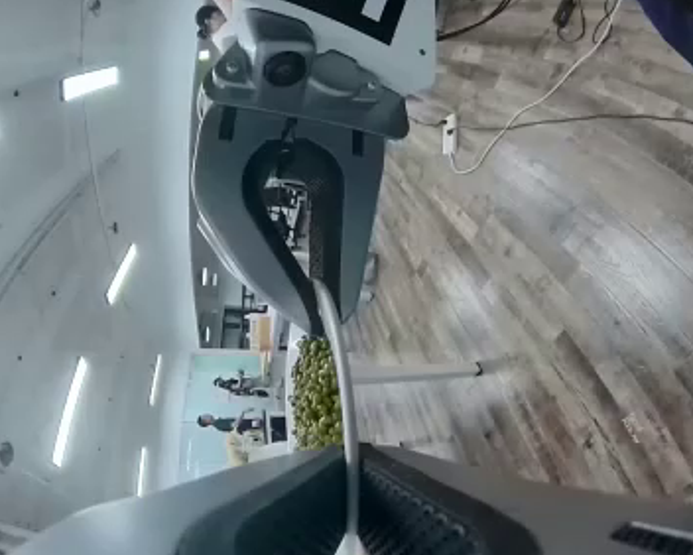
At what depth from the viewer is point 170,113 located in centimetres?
383.1

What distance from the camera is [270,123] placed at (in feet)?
0.42

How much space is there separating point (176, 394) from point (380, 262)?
496.7cm

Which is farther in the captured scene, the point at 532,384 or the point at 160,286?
the point at 160,286

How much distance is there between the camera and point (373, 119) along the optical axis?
14.5cm

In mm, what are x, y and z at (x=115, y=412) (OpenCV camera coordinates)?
(-4298, 2432, 4287)

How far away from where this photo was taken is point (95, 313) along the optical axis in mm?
3930

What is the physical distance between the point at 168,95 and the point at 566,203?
5.03m

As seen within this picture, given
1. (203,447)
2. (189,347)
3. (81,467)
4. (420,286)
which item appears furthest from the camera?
(189,347)

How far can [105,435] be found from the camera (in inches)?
152.21

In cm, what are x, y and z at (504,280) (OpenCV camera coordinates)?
(67.2, 0.5, 117.9)

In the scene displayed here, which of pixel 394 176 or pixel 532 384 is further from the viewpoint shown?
pixel 394 176

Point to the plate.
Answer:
(333,367)

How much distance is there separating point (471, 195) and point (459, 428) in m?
1.16

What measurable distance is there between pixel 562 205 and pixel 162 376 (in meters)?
6.32

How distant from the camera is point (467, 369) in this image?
1219 millimetres

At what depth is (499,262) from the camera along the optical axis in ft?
4.01

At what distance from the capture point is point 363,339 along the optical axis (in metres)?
2.49
